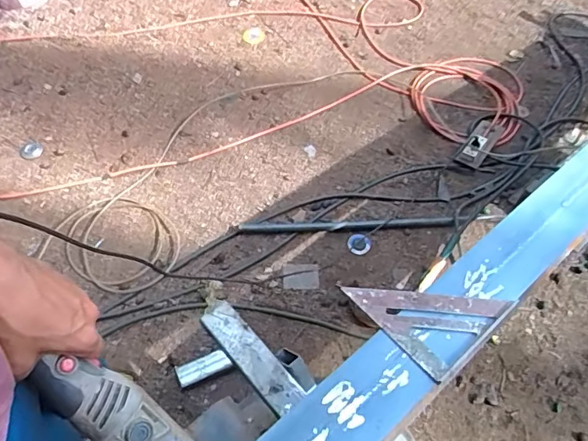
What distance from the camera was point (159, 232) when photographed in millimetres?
1550

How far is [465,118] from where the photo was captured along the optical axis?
6.190 ft

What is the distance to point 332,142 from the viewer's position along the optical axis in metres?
1.81

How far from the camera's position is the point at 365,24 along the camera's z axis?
2.19 m

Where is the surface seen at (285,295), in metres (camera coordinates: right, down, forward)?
(-0.027, 0.226, 1.456)

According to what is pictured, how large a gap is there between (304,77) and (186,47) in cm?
53.0

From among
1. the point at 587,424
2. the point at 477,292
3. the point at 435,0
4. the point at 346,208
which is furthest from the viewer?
the point at 435,0

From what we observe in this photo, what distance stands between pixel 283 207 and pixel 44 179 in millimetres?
823

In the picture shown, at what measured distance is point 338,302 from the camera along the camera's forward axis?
1.45 meters

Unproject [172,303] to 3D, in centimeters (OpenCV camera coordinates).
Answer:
(-35.3, 24.2, 141.4)

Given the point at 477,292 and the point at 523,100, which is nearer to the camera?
the point at 477,292

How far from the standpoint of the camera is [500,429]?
1276 mm

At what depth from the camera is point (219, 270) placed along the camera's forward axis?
149.1cm

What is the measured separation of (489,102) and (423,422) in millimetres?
1293

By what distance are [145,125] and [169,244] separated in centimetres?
53.1

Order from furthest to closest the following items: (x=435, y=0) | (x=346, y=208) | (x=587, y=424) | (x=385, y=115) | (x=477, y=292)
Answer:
(x=435, y=0), (x=385, y=115), (x=346, y=208), (x=587, y=424), (x=477, y=292)

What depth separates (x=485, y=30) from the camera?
221.0 cm

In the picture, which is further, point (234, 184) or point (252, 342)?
point (234, 184)

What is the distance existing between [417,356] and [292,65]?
1619 millimetres

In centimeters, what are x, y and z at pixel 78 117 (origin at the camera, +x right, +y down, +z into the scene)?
(-79.8, -38.1, 180.5)

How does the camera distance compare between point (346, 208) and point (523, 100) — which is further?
point (523, 100)

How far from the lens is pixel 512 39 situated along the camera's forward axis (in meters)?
2.19

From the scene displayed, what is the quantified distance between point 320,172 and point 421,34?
92.0cm
